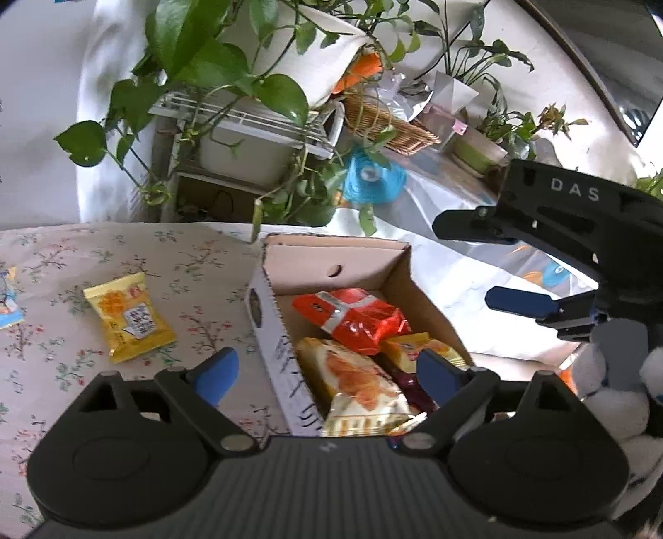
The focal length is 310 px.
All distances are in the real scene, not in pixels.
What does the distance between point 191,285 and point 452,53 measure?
0.74 metres

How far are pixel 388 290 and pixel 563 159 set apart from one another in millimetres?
855

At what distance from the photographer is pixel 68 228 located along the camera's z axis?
0.28 m

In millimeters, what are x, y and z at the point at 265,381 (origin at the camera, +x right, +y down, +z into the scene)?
(-57, 93, 267)

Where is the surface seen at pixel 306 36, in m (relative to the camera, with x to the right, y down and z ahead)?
(-0.020, -0.223, 0.220)

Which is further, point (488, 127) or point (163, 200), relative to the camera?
point (488, 127)

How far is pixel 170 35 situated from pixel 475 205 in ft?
1.70

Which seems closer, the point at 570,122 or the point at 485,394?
the point at 485,394

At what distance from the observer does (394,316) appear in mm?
308

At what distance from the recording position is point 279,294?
0.33 metres

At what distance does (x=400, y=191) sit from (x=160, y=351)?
40.4cm

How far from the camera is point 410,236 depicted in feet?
1.77

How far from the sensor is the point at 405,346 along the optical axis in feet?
0.92

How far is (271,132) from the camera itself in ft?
1.01

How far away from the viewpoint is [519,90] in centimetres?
60.5

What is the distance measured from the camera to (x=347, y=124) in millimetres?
448

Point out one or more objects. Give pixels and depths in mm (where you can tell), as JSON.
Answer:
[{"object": "orange-red packet", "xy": [352, 319], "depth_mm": 278}, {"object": "blue-edged packet", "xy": [8, 307]}, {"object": "small yellow packet", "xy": [414, 346]}, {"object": "open cardboard box", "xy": [331, 265], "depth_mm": 336}, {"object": "yellow snack packet", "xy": [128, 317], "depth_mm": 237}]

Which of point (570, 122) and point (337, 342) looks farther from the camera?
point (570, 122)
